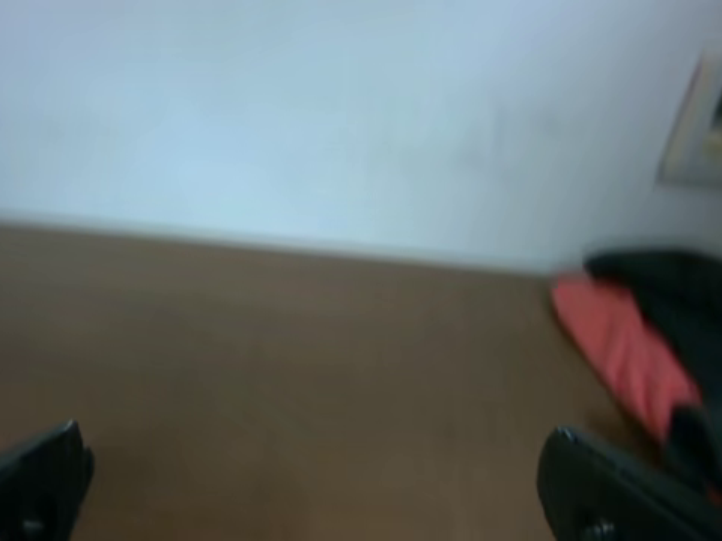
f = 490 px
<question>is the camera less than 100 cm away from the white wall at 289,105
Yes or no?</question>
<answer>yes</answer>
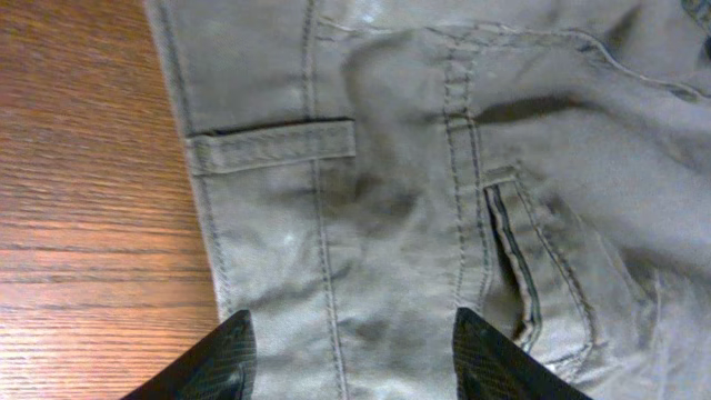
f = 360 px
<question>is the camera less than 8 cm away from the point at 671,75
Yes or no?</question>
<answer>no</answer>
